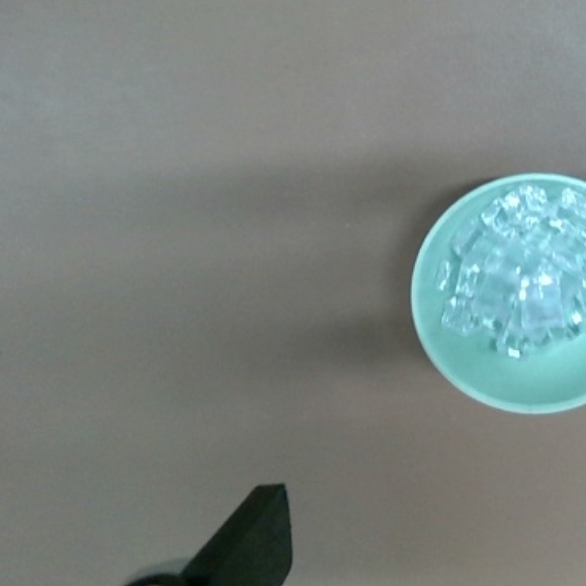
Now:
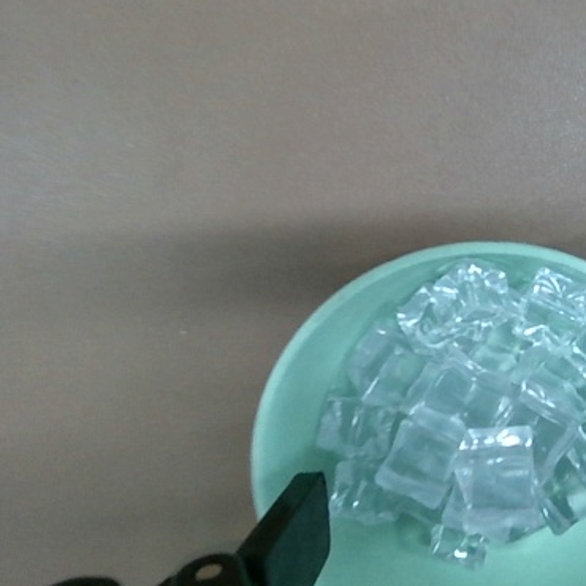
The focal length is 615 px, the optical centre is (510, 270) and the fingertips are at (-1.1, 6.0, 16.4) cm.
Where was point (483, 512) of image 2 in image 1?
[531, 322]
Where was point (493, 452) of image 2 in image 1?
[537, 288]
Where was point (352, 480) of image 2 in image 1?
[455, 308]
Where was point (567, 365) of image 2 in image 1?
[578, 243]
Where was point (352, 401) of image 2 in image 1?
[455, 264]
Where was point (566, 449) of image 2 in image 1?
[576, 291]
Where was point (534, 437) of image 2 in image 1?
[560, 280]
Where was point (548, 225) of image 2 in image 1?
[569, 162]
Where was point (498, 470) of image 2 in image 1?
[540, 298]
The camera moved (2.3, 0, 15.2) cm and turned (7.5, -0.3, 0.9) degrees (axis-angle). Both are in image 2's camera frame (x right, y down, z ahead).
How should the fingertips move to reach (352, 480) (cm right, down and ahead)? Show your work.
In image 1: (455, 308)
Lens distortion: small
Corrected for the turn = (455, 308) rotated by (-7.5, 0.3, -0.9) degrees = (459, 391)
Shift in x = 459 − 352 = 107 px
Pixels from centre = 459 − 510 = -51 px
Depth = (focal length × move right − pixels from centre × move ahead) ÷ shift = (615 × 2.3 − (-51) × 15.2) ÷ 107 = (1414.5 − (-775.2)) ÷ 107 = 2189.7 ÷ 107 = 20.5 cm
Right of the camera = (x − centre x) × depth ÷ focal length = (352 − 510) × 20.5 ÷ 615 = -5.3 cm
Down from the camera = (y − centre y) × depth ÷ focal length = (480 − 270) × 20.5 ÷ 615 = 7.0 cm
Offset = (right, down, depth) − fingertips = (-5.3, 7.0, 20.5) − (-1.1, 6.0, 16.4) = (-4.2, 1.0, 4.1) cm
Between the fingers? no
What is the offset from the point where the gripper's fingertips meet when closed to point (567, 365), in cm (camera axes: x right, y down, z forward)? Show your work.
In image 1: (578, 243)
Lens distortion: small
Corrected for the turn = (578, 243) rotated by (-7.5, 0.3, -0.9) degrees = (582, 323)
Shift in y = 323 − 365 = -42 px
Pixels from centre = 323 − 270 = 53 px
Depth = (focal length × move down − pixels from centre × move ahead) ÷ shift = (615 × 0 − 53 × 15.2) ÷ (-42) = (0 − 805.6) ÷ (-42) = -805.6 ÷ (-42) = 19.2 cm
Right of the camera = (x − centre x) × depth ÷ focal length = (567 − 510) × 19.2 ÷ 615 = 1.8 cm
Down from the camera = (y − centre y) × depth ÷ focal length = (365 − 270) × 19.2 ÷ 615 = 3.0 cm
Offset = (right, down, depth) − fingertips = (1.8, 3.0, 19.2) − (-1.1, 6.0, 16.4) = (2.9, -3.0, 2.8) cm
Between the fingers? no
